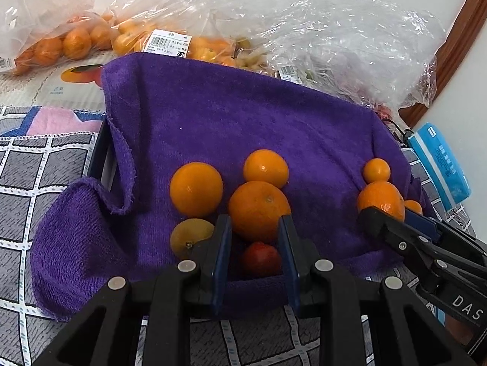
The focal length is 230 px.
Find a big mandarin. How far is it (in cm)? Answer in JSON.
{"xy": [196, 186], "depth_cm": 12.8}
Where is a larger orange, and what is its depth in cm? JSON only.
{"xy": [256, 206], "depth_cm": 13.4}
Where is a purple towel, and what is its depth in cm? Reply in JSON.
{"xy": [172, 112], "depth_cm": 19.8}
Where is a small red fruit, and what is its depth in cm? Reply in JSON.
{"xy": [261, 259], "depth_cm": 12.2}
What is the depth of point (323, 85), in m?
0.294
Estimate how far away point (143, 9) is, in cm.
21.4
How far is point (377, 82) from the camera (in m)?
0.288
